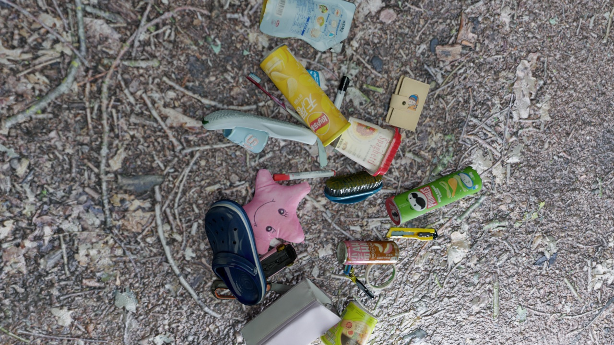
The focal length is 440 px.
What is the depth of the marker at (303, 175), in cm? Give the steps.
Opposite edges: (272, 177), (335, 172)
Actual size across the view ≈ 14.3 cm
Size in the image = √((335 - 272)² + (177 - 172)²) = 63 px
Depth = focal length · actual size / size in the image = 440 · 14.3 / 63 = 99.9 cm
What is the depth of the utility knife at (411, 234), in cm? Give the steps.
Opposite edges: (386, 233), (437, 234)
Actual size across the view ≈ 13.1 cm
Size in the image = √((437 - 386)² + (234 - 233)²) = 51 px
Depth = focal length · actual size / size in the image = 440 · 13.1 / 51 = 113.0 cm
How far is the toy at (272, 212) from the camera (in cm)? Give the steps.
Opposite edges: (262, 169), (262, 255)
Actual size across the view ≈ 18.9 cm
Size in the image = 255 - 169 = 86 px
Depth = focal length · actual size / size in the image = 440 · 18.9 / 86 = 96.7 cm
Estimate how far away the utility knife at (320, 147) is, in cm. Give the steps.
Opposite edges: (313, 70), (325, 166)
Actual size across the view ≈ 21.5 cm
Size in the image = √((325 - 313)² + (166 - 70)²) = 97 px
Depth = focal length · actual size / size in the image = 440 · 21.5 / 97 = 97.5 cm
